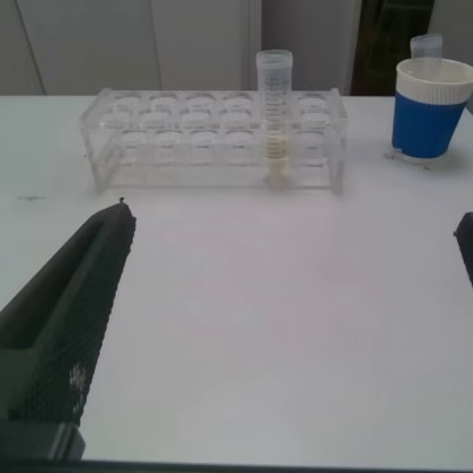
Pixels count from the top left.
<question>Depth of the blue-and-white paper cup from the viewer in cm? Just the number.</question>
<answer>42.0</answer>
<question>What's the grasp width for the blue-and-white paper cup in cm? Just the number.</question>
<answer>6.4</answer>
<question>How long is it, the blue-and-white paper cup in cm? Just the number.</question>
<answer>10.2</answer>
